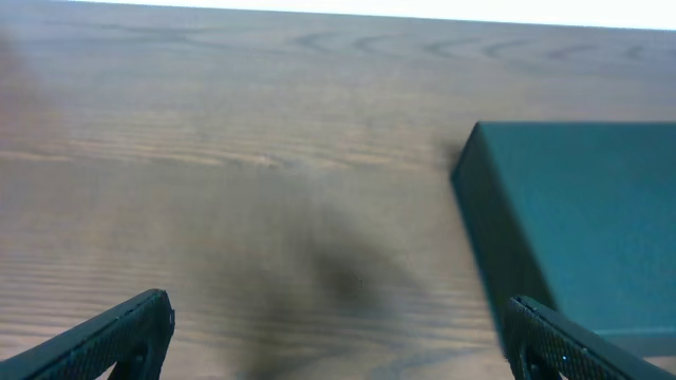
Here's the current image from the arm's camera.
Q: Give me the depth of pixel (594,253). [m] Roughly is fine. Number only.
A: 0.22
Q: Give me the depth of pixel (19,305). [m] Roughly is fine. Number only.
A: 0.26
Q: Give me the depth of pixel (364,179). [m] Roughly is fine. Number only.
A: 0.35
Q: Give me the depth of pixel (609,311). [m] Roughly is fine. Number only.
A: 0.20
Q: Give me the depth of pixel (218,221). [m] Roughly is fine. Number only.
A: 0.31
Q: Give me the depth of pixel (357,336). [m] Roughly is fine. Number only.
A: 0.26
